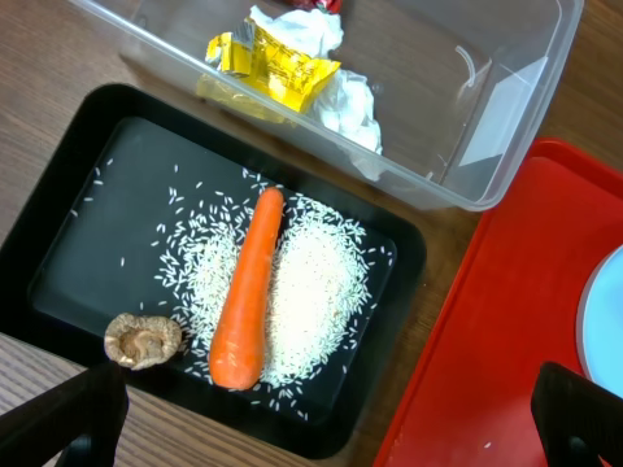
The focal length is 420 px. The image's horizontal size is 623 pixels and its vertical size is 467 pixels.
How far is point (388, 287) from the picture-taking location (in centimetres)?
34.8

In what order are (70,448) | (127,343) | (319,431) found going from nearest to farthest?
1. (70,448)
2. (127,343)
3. (319,431)

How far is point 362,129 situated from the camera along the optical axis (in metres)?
0.33

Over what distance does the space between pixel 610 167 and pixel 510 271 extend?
147 millimetres

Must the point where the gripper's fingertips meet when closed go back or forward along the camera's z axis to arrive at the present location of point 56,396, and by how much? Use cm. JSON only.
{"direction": "back", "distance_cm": 1.8}

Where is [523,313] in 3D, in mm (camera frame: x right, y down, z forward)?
(188, 71, 363)

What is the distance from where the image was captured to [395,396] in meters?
0.35

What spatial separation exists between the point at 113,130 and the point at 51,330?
157 millimetres

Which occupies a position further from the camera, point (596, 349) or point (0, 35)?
point (596, 349)

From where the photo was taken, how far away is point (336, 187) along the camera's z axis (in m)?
0.33

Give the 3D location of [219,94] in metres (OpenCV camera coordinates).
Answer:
(-0.064, -0.098, 0.298)

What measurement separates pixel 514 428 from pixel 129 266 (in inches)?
13.72

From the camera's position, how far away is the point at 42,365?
1.045ft

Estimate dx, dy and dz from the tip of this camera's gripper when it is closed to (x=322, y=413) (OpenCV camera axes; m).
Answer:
(0.005, 0.111, 0.243)

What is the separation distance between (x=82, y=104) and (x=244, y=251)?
0.491ft

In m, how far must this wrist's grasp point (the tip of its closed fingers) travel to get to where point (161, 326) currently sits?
0.24

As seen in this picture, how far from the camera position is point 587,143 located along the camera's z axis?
384 mm

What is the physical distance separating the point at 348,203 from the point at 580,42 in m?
0.28

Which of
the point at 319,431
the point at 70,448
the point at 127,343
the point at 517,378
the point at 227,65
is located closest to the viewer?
the point at 70,448

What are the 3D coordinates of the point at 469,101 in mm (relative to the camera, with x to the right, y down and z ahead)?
(143, -119, 373)

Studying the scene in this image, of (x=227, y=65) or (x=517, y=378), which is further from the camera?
(x=517, y=378)

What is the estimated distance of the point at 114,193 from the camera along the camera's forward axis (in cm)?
33.2

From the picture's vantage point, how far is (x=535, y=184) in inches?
14.66

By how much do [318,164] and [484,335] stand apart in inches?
8.09

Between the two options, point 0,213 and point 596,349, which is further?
point 596,349

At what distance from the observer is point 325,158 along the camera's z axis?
13.39 inches

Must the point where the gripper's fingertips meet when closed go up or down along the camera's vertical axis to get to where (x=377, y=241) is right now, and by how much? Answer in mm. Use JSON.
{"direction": "up", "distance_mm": 27}
